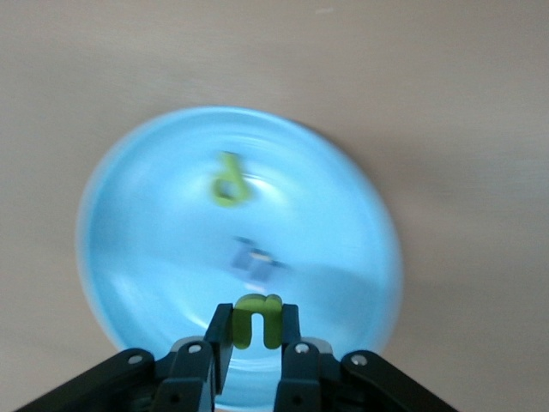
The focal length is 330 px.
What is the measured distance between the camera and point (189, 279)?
0.777 ft

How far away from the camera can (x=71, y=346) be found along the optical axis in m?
0.277

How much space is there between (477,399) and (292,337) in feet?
0.590

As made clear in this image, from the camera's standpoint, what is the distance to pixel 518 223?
195 millimetres

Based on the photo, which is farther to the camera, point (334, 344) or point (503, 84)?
point (334, 344)

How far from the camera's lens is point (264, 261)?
0.222 meters

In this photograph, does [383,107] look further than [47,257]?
No

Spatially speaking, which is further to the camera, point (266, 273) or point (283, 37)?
point (266, 273)

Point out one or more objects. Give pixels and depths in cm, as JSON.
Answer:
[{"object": "blue plate", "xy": [154, 258], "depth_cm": 23.7}, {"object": "small green letter", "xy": [244, 326], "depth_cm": 15.4}]

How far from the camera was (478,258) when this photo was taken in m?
0.203

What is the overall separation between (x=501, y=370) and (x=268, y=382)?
0.506ft

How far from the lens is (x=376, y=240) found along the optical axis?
7.52 inches

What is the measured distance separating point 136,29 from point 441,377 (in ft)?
0.997

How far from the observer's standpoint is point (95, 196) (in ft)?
0.714

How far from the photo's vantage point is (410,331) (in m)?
0.221

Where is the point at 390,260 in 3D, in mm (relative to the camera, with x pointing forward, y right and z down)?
(213, 73, 33)

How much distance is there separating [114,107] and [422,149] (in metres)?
0.200

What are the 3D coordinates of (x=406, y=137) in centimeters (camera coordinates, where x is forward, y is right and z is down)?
(19.5, 7.6, -4.2)
